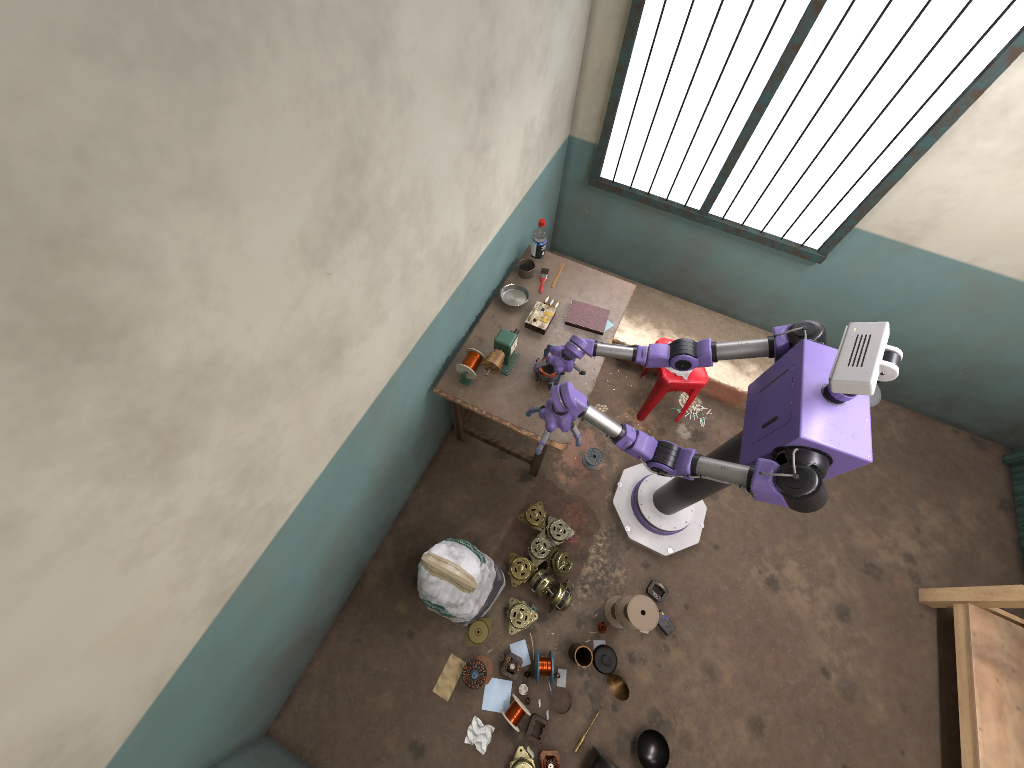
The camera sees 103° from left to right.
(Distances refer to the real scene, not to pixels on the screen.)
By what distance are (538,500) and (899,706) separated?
1.97 metres

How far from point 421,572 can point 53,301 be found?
1.46 m

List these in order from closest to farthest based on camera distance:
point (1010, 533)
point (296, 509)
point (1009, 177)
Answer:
point (296, 509) → point (1009, 177) → point (1010, 533)

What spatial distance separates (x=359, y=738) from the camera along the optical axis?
180.7 centimetres

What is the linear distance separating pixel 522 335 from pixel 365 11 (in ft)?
4.50

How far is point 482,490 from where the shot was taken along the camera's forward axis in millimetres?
2358

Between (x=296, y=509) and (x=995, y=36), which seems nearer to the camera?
(x=296, y=509)

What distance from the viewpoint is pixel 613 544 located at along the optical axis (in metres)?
2.25

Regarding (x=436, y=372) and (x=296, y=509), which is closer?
(x=296, y=509)

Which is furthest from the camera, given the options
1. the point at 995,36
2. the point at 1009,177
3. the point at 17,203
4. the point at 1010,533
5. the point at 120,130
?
the point at 1010,533

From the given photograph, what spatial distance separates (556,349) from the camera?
68.03 inches

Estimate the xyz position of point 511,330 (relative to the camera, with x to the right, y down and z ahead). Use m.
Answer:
(-0.002, -0.267, 2.028)

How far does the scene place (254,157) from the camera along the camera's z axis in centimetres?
69.1

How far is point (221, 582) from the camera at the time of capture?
1080mm

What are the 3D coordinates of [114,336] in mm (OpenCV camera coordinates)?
(-594, -71, 607)

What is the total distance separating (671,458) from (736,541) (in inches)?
55.10

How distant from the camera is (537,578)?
80.75 inches

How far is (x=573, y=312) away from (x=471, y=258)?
2.010 feet

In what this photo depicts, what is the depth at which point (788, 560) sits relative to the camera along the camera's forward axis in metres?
2.25

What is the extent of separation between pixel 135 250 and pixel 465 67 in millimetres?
977

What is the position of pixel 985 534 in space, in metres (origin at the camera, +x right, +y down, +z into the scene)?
(2.768, 0.880, 2.375)

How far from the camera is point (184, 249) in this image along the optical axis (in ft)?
2.13

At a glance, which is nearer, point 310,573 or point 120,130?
point 120,130
